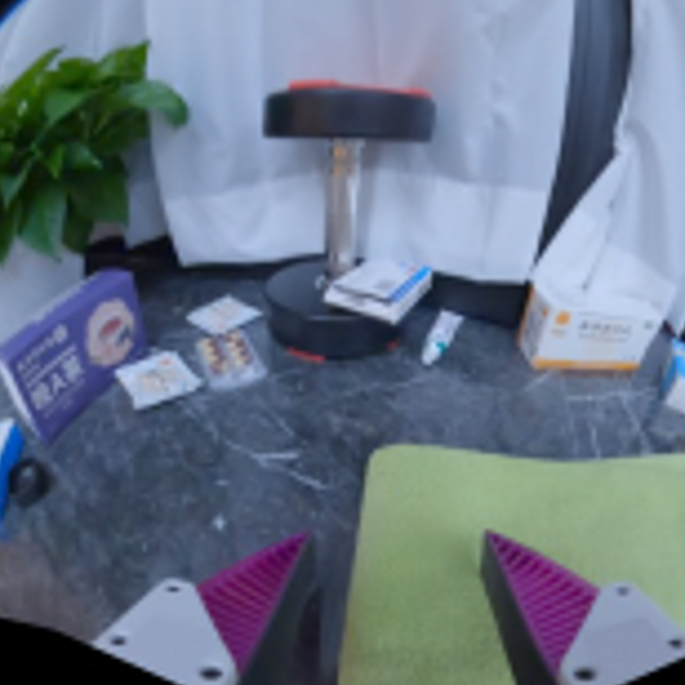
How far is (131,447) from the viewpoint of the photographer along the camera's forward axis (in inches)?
11.26

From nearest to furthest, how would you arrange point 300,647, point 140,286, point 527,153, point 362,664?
point 362,664, point 300,647, point 527,153, point 140,286

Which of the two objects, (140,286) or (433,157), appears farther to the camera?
(140,286)

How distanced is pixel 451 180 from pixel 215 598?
0.421 m

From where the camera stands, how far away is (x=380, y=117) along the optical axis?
0.278m

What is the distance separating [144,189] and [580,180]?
57.1 centimetres

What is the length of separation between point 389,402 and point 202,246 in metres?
0.331

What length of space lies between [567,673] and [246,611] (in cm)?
8.7

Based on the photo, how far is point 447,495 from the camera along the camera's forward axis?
0.736 feet

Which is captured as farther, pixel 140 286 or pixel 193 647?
pixel 140 286

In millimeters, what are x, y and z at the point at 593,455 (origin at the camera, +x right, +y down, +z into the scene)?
(218, 95, 278)

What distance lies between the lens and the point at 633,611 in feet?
0.206

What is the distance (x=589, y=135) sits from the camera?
12.67 inches

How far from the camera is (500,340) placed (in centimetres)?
43.3

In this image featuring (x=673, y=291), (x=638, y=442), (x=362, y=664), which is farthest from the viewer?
(x=673, y=291)

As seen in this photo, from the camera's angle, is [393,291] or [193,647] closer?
[193,647]

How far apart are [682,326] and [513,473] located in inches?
20.55

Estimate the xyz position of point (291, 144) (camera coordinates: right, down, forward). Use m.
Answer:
(-0.069, -0.240, 0.426)

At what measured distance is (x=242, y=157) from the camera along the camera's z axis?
41.8cm

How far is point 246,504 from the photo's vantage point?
246mm

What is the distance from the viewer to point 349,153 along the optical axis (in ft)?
1.115

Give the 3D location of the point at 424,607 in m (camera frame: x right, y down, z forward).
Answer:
(0.038, 0.135, 0.163)

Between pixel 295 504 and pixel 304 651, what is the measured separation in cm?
10.4
